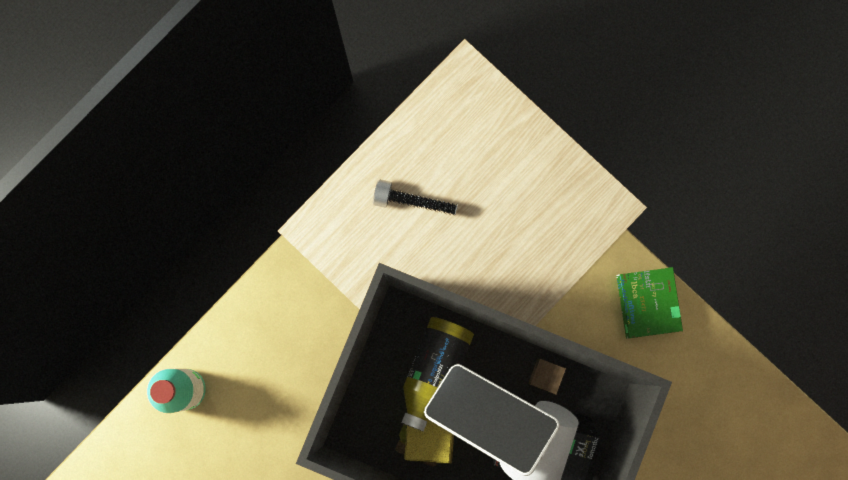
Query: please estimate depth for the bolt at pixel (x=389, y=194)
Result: About 1.58m
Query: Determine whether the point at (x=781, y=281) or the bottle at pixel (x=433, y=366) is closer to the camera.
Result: The bottle at pixel (x=433, y=366)
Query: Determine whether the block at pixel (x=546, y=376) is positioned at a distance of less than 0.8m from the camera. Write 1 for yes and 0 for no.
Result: 0
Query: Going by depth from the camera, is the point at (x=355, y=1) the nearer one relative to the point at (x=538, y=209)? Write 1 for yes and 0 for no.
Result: 0
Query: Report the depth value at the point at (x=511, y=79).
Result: About 2.53m
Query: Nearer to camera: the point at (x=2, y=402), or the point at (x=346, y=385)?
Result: The point at (x=346, y=385)
